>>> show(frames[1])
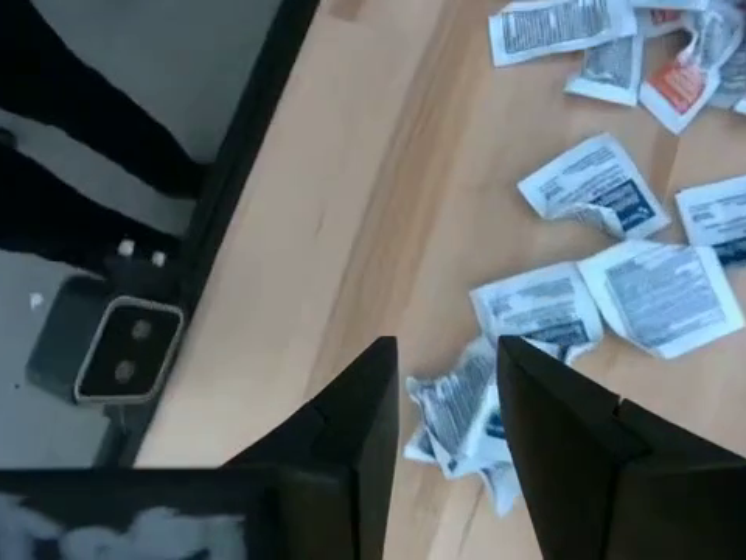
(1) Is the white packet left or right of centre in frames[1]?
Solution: right
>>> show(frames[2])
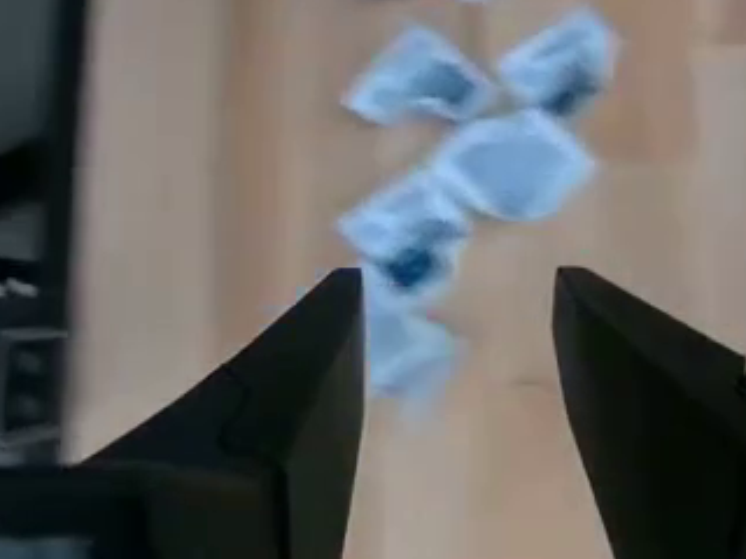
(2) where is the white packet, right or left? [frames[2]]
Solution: right
